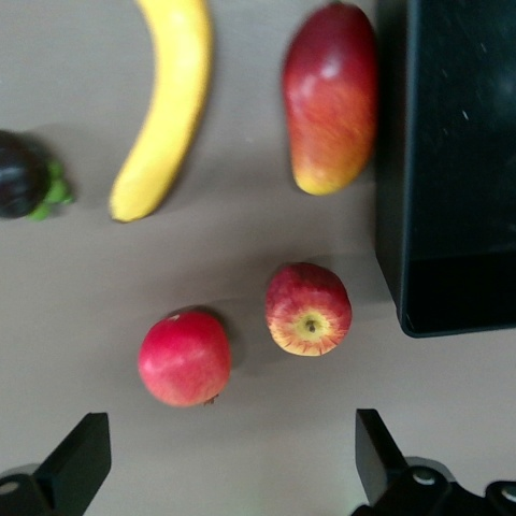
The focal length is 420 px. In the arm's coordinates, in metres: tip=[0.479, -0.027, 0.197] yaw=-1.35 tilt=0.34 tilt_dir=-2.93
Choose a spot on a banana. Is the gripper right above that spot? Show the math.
Banana: pixel (166, 108)
Where the gripper would land: (248, 234)
Offset right in the picture ≈ -0.051 m
Offset up in the picture ≈ 0.105 m
Picture right, in the arm's axes = (cos(yaw), sin(yaw)) = (cos(-1.35), sin(-1.35)) = (0.219, -0.976)
Picture up, in the arm's axes = (-sin(yaw), cos(yaw)) = (0.976, 0.219)
Move = offset right · picture right + offset up · picture up = -0.051 · (0.219, -0.976) + 0.105 · (0.976, 0.219) = (0.091, 0.073) m
New position = tip + move = (0.479, -0.027) + (0.091, 0.073) = (0.570, 0.046) m
Distance to move = √(0.091² + 0.073²) = 0.117 m
Lined up (within 0.02 m)? 0.117 ≥ 0.02, so no
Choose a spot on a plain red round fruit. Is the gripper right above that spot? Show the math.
Plain red round fruit: pixel (186, 358)
Where the gripper would land: (248, 234)
Offset right in the picture ≈ -0.051 m
Offset up in the picture ≈ -0.080 m
Picture right, in the arm's axes = (cos(yaw), sin(yaw)) = (cos(-1.35), sin(-1.35)) = (0.219, -0.976)
Picture up, in the arm's axes = (-sin(yaw), cos(yaw)) = (0.976, 0.219)
Move = offset right · picture right + offset up · picture up = -0.051 · (0.219, -0.976) + (-0.080) · (0.976, 0.219) = (-0.089, 0.032) m
New position = tip + move = (0.479, -0.027) + (-0.089, 0.032) = (0.390, 0.005) m
Distance to move = √((-0.089)² + 0.032²) = 0.095 m
Lined up (within 0.02 m)? 0.095 ≥ 0.02, so no
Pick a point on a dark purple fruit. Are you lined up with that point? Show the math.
Dark purple fruit: pixel (0, 175)
Where the gripper would land: (248, 234)
Offset right in the picture ≈ -0.163 m
Offset up in the picture ≈ 0.066 m
Picture right, in the arm's axes = (cos(yaw), sin(yaw)) = (cos(-1.35), sin(-1.35)) = (0.219, -0.976)
Picture up, in the arm's axes = (-sin(yaw), cos(yaw)) = (0.976, 0.219)
Move = offset right · picture right + offset up · picture up = -0.163 · (0.219, -0.976) + 0.066 · (0.976, 0.219) = (0.029, 0.174) m
New position = tip + move = (0.479, -0.027) + (0.029, 0.174) = (0.508, 0.147) m
Distance to move = √(0.029² + 0.174²) = 0.176 m
Lined up (within 0.02 m)? 0.176 ≥ 0.02, so no
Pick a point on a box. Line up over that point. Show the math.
Box: pixel (452, 161)
Where the gripper would land: (248, 234)
Offset right in the picture ≈ 0.163 m
Offset up in the picture ≈ 0.058 m
Picture right, in the arm's axes = (cos(yaw), sin(yaw)) = (cos(-1.35), sin(-1.35)) = (0.219, -0.976)
Picture up, in the arm's axes = (-sin(yaw), cos(yaw)) = (0.976, 0.219)
Move = offset right · picture right + offset up · picture up = 0.163 · (0.219, -0.976) + 0.058 · (0.976, 0.219) = (0.092, -0.146) m
New position = tip + move = (0.479, -0.027) + (0.092, -0.146) = (0.571, -0.173) m
Distance to move = √(0.092² + (-0.146)²) = 0.173 m
Lined up already (within 0.02 m)? 0.173 ≥ 0.02, so no
